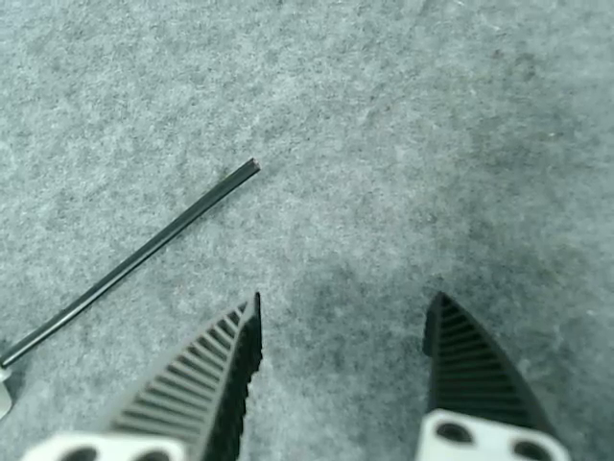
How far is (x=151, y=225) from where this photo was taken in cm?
16.1

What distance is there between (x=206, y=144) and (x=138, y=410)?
106mm

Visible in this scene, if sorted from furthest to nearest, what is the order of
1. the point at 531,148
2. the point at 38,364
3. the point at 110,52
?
the point at 110,52 > the point at 38,364 > the point at 531,148

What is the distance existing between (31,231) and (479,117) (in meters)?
0.173

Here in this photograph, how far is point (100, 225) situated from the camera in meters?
0.165

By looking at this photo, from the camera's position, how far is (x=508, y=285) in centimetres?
13.0

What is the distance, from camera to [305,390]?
0.445 ft

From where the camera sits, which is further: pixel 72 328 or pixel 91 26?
pixel 91 26

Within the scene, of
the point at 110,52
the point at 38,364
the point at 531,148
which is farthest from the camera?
the point at 110,52

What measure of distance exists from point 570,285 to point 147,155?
0.498 ft

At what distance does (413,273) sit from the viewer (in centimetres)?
13.7

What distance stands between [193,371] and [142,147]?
0.351 feet

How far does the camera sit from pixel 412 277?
0.448ft

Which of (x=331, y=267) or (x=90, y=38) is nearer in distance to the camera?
(x=331, y=267)

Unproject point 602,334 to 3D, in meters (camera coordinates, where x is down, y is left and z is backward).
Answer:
(0.029, -0.084, -0.122)

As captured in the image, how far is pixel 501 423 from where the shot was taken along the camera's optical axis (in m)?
0.079

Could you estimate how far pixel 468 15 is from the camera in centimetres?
15.1

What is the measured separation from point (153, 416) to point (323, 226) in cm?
8.3

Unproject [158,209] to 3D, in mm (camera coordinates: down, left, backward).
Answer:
(-8, 54, -161)

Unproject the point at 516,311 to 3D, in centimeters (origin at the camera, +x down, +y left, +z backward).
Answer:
(2.3, -6.3, -12.8)

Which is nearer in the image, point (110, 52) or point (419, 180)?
point (419, 180)

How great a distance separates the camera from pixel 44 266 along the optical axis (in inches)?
6.55

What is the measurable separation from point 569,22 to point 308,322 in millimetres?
131
